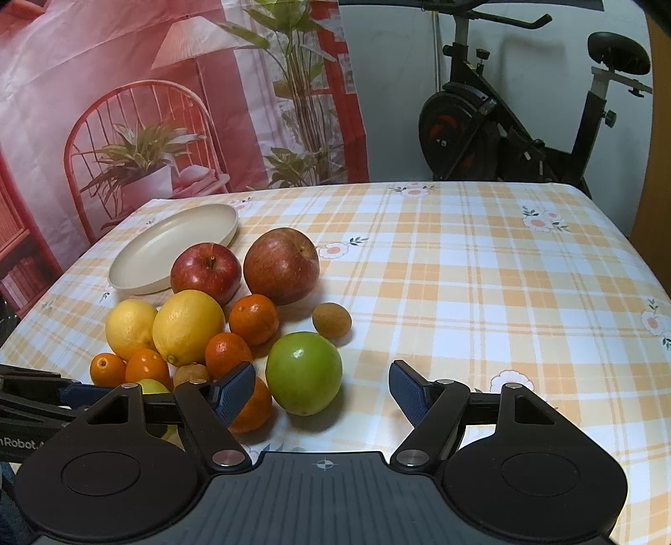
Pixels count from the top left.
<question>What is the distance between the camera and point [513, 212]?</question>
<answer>roughly 31.8 centimetres</answer>
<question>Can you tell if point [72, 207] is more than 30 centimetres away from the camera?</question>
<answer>yes</answer>
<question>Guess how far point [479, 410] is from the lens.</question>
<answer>roughly 8.3 centimetres</answer>
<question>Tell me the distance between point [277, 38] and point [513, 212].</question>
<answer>roughly 80.6 centimetres</answer>
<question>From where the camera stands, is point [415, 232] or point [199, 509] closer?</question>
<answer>point [199, 509]</answer>
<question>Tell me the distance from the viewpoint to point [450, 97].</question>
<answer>roughly 101.6 centimetres</answer>
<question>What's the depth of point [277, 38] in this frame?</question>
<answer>roughly 67.1 centimetres</answer>
